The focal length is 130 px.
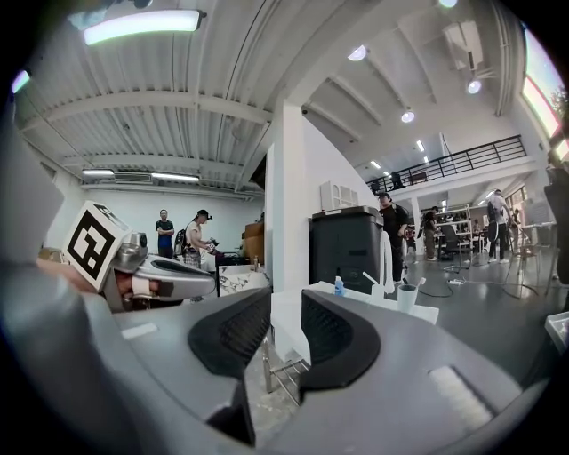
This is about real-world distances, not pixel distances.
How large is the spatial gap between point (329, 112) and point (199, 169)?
186.02 inches

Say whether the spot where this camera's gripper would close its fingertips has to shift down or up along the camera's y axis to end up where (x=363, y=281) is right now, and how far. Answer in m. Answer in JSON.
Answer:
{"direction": "down", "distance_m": 0.342}

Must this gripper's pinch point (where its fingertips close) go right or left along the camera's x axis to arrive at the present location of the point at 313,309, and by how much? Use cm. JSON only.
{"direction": "right", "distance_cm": 2.7}

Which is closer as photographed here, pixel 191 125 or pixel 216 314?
pixel 216 314

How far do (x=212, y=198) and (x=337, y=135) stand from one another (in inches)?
215.73

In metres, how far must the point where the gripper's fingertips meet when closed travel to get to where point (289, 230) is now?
0.929

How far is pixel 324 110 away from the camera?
383.6cm

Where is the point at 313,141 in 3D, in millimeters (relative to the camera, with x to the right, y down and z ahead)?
(575, -1816, 2634)

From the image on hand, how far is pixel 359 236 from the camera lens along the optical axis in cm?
87.1

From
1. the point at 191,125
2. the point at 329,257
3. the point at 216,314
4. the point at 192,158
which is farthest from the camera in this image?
the point at 192,158

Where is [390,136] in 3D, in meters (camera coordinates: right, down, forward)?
(4.219, -3.599, 4.053)

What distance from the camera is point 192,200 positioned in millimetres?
3449

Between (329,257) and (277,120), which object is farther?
(277,120)

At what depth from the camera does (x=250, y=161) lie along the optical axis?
248.2cm

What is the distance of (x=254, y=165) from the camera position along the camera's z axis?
2.628 metres

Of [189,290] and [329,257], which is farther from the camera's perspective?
[329,257]

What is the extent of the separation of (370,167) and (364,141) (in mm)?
1238

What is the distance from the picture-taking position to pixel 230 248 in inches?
147.40

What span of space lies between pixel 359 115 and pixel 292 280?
19.905ft

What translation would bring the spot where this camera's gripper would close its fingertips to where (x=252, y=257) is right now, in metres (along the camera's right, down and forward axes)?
(-0.520, 0.451, 1.892)

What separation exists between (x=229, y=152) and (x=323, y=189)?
6.939 feet

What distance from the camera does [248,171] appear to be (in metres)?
2.884

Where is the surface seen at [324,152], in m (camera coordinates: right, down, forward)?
(0.836, -1.637, 2.765)

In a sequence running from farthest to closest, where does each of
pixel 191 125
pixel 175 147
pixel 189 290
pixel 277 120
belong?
1. pixel 175 147
2. pixel 191 125
3. pixel 277 120
4. pixel 189 290

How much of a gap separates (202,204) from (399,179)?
24.391 feet

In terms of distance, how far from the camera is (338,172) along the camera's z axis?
2883 mm

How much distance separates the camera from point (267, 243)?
1927 millimetres
